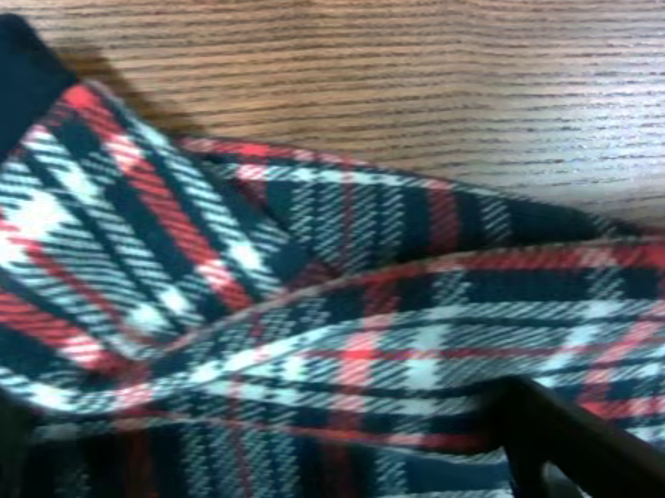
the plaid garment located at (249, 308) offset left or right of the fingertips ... Left: 0.3 centimetres
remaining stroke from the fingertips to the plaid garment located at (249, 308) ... 0.9 centimetres
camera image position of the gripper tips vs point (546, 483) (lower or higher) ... Higher
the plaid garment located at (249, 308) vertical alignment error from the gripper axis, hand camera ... Up: 1.6 centimetres
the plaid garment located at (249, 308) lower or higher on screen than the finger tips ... Higher
